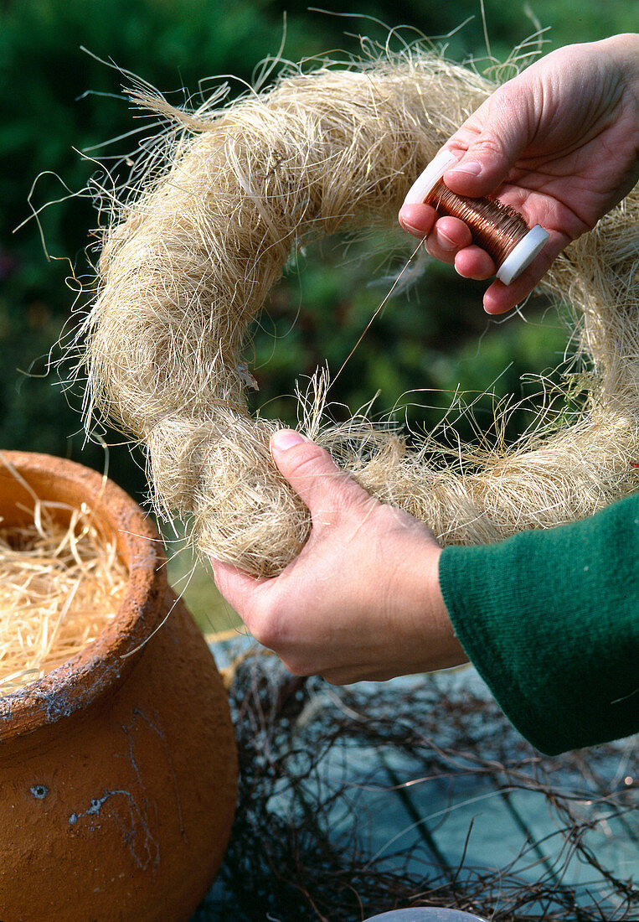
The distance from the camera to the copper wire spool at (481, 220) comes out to 57.9 cm.
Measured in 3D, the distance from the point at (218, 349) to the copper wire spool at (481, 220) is 14.3 cm.
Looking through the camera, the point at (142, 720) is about 59.6 cm away.
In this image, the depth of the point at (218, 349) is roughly 58.2 cm.
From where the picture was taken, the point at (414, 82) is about 63.8 cm away.
